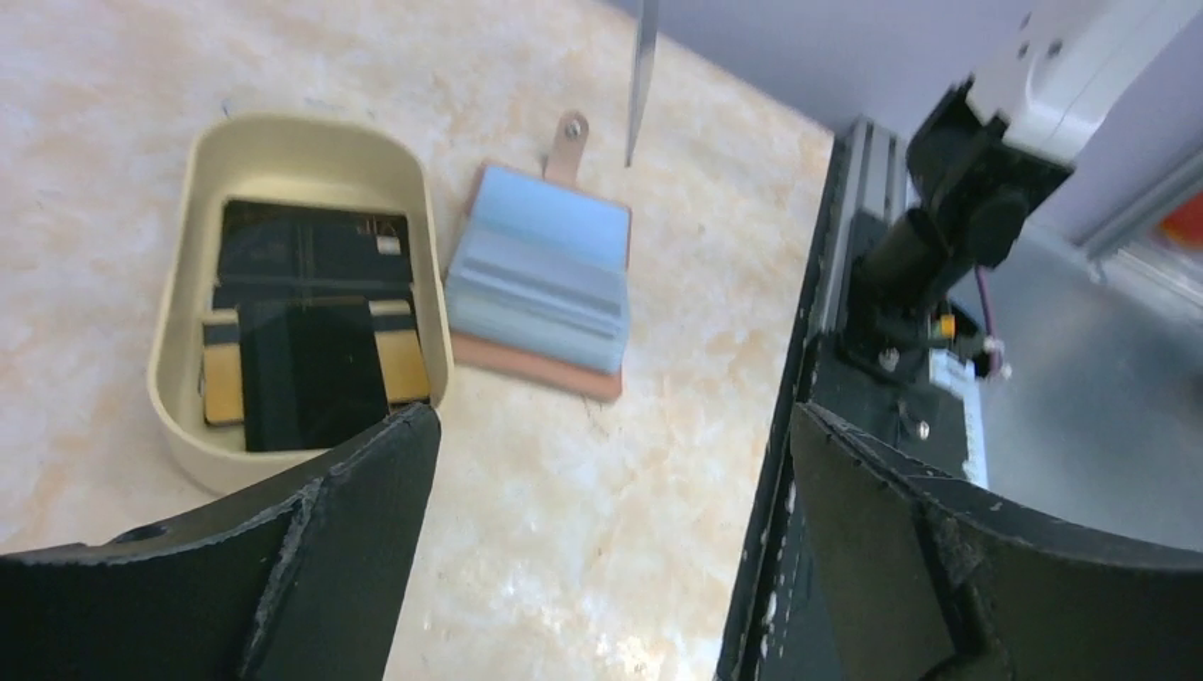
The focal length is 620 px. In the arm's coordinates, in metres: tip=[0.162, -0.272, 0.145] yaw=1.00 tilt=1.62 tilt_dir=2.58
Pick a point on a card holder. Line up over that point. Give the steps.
Card holder: pixel (545, 275)
Going straight down, the gripper lands at: (508, 606)
Offset right in the image ≈ -0.004 m
Offset up in the image ≈ 0.162 m
Image right, in the arm's axes = (cos(yaw), sin(yaw)) = (cos(1.00), sin(1.00)) = (0.540, 0.841)
Image up, in the arm's axes = (-sin(yaw), cos(yaw)) = (-0.841, 0.540)
Move = offset right × image right + offset up × image up = -0.004 × (0.540, 0.841) + 0.162 × (-0.841, 0.540) = (-0.138, 0.084) m
New position = tip + move = (0.162, -0.272) + (-0.138, 0.084) = (0.024, -0.188) m
Distance to move = √((-0.138)² + 0.084²) = 0.162 m
Lined up to begin with (within 0.02 m)? 0.162 ≥ 0.02, so no
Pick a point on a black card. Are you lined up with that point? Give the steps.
Black card: pixel (305, 373)
Going straight down, the gripper lands at: (508, 606)
Offset right in the image ≈ -0.098 m
Offset up in the image ≈ 0.076 m
Image right, in the arm's axes = (cos(yaw), sin(yaw)) = (cos(1.00), sin(1.00)) = (0.540, 0.841)
Image up, in the arm's axes = (-sin(yaw), cos(yaw)) = (-0.841, 0.540)
Move = offset right × image right + offset up × image up = -0.098 × (0.540, 0.841) + 0.076 × (-0.841, 0.540) = (-0.117, -0.041) m
New position = tip + move = (0.162, -0.272) + (-0.117, -0.041) = (0.045, -0.313) m
Distance to move = √((-0.117)² + (-0.041)²) = 0.124 m
Lined up (within 0.02 m)? 0.124 ≥ 0.02, so no
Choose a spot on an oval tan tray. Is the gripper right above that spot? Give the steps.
Oval tan tray: pixel (305, 138)
Going straight down, the gripper lands at: (508, 606)
Offset right in the image ≈ -0.136 m
Offset up in the image ≈ 0.199 m
Image right, in the arm's axes = (cos(yaw), sin(yaw)) = (cos(1.00), sin(1.00)) = (0.540, 0.841)
Image up, in the arm's axes = (-sin(yaw), cos(yaw)) = (-0.841, 0.540)
Move = offset right × image right + offset up × image up = -0.136 × (0.540, 0.841) + 0.199 × (-0.841, 0.540) = (-0.241, -0.007) m
New position = tip + move = (0.162, -0.272) + (-0.241, -0.007) = (-0.079, -0.279) m
Distance to move = √((-0.241)² + (-0.007)²) = 0.241 m
Lined up (within 0.02 m)? 0.241 ≥ 0.02, so no
